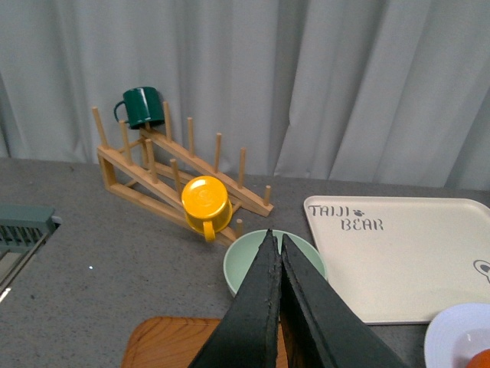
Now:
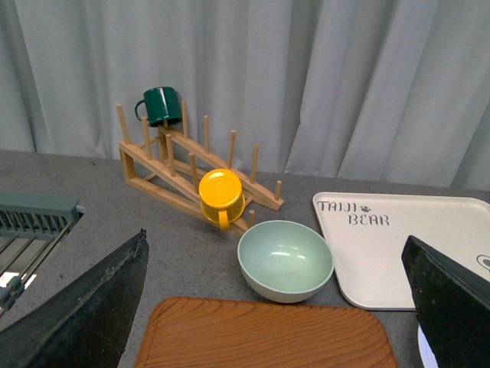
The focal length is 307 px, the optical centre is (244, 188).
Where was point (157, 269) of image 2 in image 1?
[138, 285]
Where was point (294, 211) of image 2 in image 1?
[284, 217]
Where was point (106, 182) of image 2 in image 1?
[85, 188]
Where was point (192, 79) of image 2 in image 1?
[174, 78]
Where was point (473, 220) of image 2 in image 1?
[469, 222]
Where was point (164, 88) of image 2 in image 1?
[145, 88]
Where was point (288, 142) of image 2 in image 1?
[277, 144]
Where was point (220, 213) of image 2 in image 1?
[205, 224]
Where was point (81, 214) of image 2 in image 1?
[57, 224]
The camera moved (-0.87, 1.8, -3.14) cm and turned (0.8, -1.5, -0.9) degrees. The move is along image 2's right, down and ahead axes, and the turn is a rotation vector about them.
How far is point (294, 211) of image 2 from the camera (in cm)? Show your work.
Match in image 1: (284, 217)
Lens distortion: small
Without the rotation = (284, 217) rotated by (-0.8, 1.5, 0.9) degrees = (292, 222)
Shift in y = 222 − 211 = 11 px
Pixels from centre = 222 − 188 = 34 px
Depth = (focal length × move down − pixels from centre × move ahead) / shift = (307 × 1.8 − 34 × (-3.14)) / 11 = (552.6 − (-106.76)) / 11 = 659.36 / 11 = 59.9 cm
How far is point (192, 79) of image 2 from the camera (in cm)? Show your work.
Match in image 1: (174, 78)
Lens distortion: small
Without the rotation = (174, 78) rotated by (-0.8, 1.5, 0.9) degrees = (184, 82)
Shift in x = 184 − 192 = -8 px, too small to triangulate
Depth ≈ 62.3 cm
